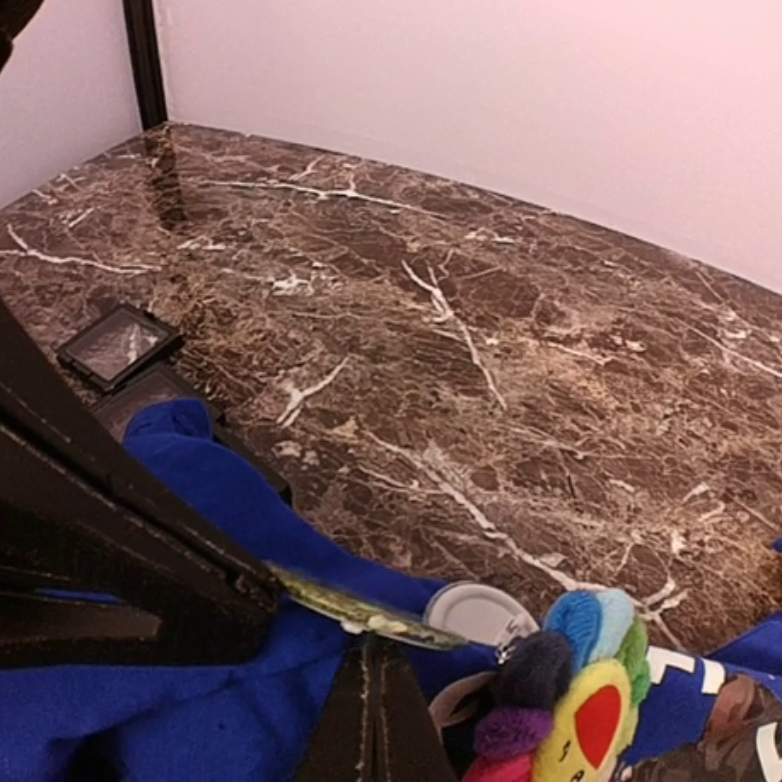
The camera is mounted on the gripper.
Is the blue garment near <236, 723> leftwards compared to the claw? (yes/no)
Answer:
Yes.
